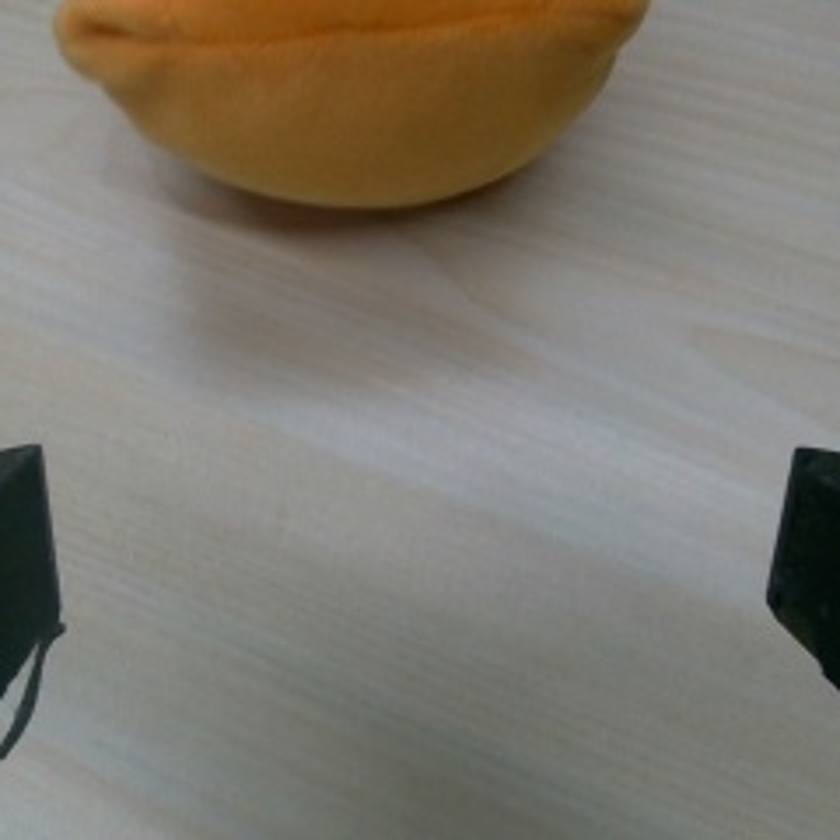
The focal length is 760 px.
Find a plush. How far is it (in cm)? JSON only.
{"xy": [344, 103], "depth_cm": 15.5}
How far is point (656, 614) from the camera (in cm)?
16.3
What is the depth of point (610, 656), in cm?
15.9
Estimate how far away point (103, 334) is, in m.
0.194
